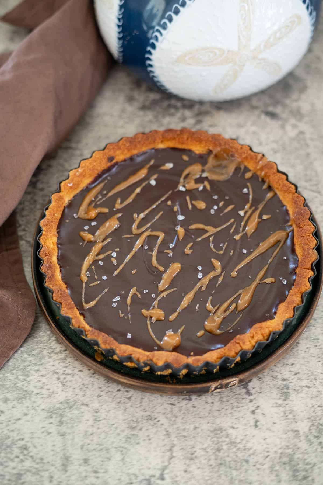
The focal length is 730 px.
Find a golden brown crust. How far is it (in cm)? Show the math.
Location: (196, 146)
Opposite edges: (41, 223), (315, 250)
Size in the image = √((315 - 41)² + (250 - 223)²) = 275 px
Actual size ≈ 23.6 cm
Depth = focal length × actual size / size in the image = 730 × 23.6 / 275 = 62.6 cm
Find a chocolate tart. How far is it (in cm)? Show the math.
Location: (176, 251)
Opposite edges: (41, 247), (316, 255)
Size in the image = √((316 - 41)² + (255 - 247)²) = 275 px
Actual size ≈ 23.4 cm
Depth = focal length × actual size / size in the image = 730 × 23.4 / 275 = 62.1 cm
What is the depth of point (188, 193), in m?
0.66
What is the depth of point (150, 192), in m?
0.66
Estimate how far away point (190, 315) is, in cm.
59.0
